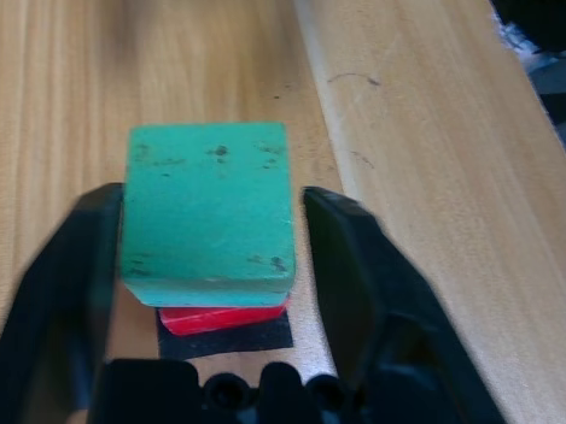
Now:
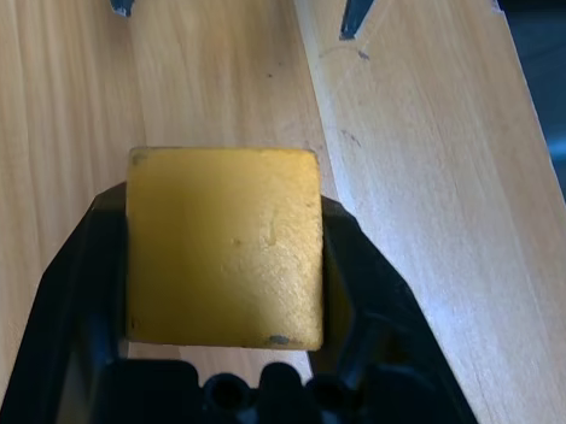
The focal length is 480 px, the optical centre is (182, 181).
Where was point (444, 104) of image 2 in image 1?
[461, 130]
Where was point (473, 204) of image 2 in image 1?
[503, 232]
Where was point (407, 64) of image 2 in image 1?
[419, 91]
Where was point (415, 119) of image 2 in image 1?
[431, 144]
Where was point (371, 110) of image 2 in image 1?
[383, 133]
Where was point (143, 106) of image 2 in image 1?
[143, 121]
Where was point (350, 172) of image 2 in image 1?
[363, 194]
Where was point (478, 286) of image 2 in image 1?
[520, 324]
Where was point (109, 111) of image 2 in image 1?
[107, 125]
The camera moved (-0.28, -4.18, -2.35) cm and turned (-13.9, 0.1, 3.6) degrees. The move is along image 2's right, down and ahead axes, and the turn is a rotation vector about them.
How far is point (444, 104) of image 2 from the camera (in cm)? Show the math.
In image 1: (461, 130)
Lens distortion: small
Corrected for the turn = (461, 130) rotated by (13.9, -0.1, -3.6) degrees = (470, -12)
Shift in y = -12 - 104 = -116 px
Pixels from centre = -12 - 181 = -193 px
Depth = (focal length * move down - pixels from centre * move ahead) / shift = (480 * (-4.18) - (-193) * (-2.35)) / (-116) = (-2006.4 - 453.55) / (-116) = -2459.95 / (-116) = 21.2 cm
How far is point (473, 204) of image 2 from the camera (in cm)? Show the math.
In image 1: (503, 232)
Lens distortion: small
Corrected for the turn = (503, 232) rotated by (13.9, -0.1, -3.6) degrees = (504, 95)
Shift in y = 95 - 204 = -109 px
Pixels from centre = 95 - 181 = -86 px
Depth = (focal length * move down - pixels from centre * move ahead) / shift = (480 * (-4.18) - (-86) * (-2.35)) / (-109) = (-2006.4 - 202.1) / (-109) = -2208.5 / (-109) = 20.3 cm
